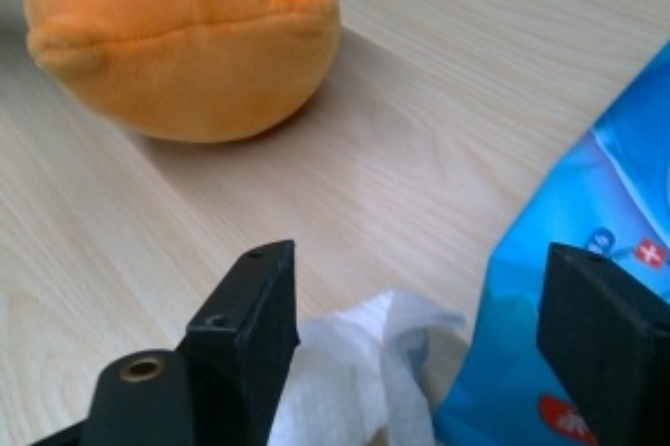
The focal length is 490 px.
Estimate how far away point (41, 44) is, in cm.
16.4
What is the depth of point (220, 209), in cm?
21.9
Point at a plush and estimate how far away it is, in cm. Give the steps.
Position in the image: (189, 50)
Endpoints: (32, 55), (333, 55)
Size in pixels = 333 − 32 = 301 px
True size ≈ 11.0 cm
Depth = focal length × true size ÷ size in pixels = 490 × 11.0 ÷ 301 = 17.9 cm
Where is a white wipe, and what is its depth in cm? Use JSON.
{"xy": [351, 392], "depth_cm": 12.4}
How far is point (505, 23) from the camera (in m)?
0.287
